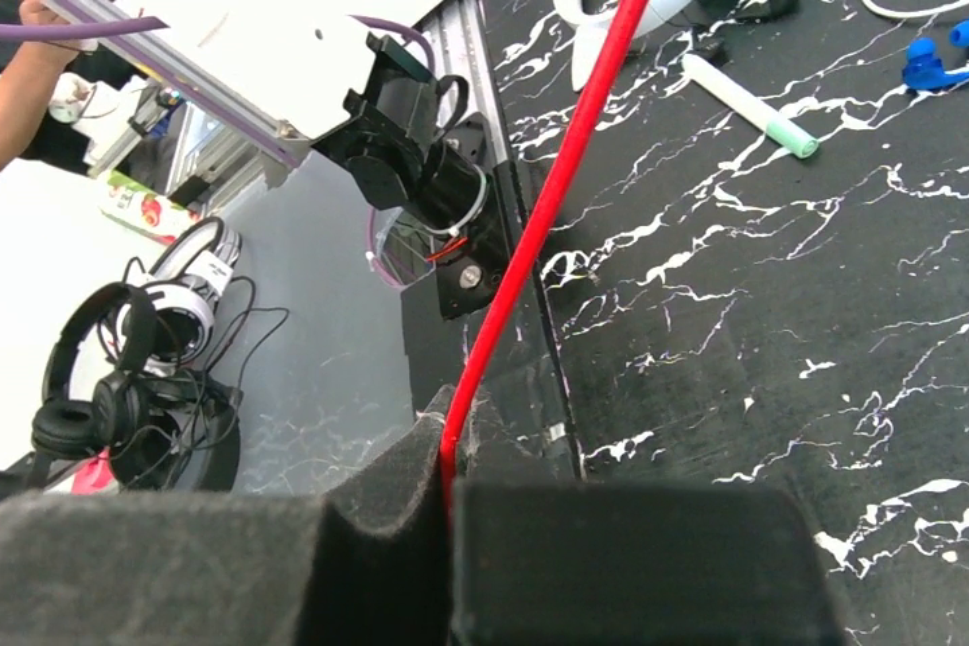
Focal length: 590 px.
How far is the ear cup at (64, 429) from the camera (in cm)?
56.3
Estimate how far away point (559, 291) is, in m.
0.395
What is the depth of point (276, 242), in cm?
68.5
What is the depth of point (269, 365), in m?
0.592
